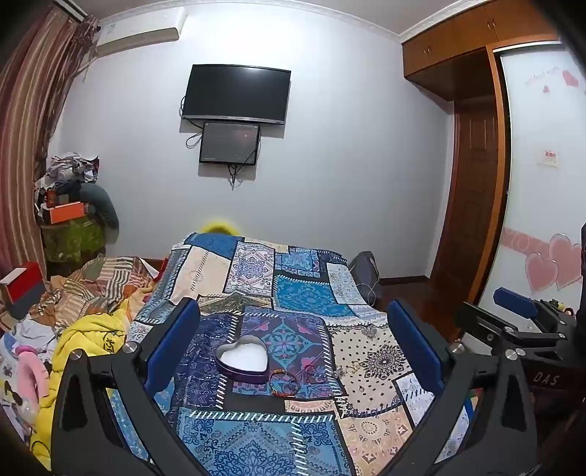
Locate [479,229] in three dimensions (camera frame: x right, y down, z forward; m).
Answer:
(1.620, -0.061, 1.474)

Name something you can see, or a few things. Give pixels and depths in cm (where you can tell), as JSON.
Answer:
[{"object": "red beaded bracelet", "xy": [284, 382]}, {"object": "patchwork bedspread", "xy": [311, 293], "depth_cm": 80.6}, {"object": "TV", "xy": [236, 93], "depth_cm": 129.1}, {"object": "heart-shaped purple tin", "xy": [242, 357], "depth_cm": 35.7}, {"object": "yellow blanket", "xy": [84, 340]}, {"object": "darker bracelet", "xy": [311, 369]}]

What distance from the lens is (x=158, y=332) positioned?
7.8 centimetres

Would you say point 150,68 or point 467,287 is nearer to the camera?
point 150,68

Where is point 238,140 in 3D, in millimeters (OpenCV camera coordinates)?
(-369, -644, 1385)

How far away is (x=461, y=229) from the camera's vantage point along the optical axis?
170.1 cm

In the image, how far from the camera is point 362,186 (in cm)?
174.4

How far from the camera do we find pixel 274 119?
4.603ft

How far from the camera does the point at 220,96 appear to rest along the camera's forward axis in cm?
127.2

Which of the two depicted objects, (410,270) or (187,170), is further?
(410,270)

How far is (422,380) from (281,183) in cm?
160.7

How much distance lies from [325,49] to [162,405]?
2.18m

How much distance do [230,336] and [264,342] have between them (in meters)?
0.07

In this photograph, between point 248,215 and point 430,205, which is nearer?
point 248,215

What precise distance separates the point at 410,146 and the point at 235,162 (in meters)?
1.52

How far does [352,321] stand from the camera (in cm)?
55.7

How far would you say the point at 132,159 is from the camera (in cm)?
129.9

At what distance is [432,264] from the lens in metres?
2.08
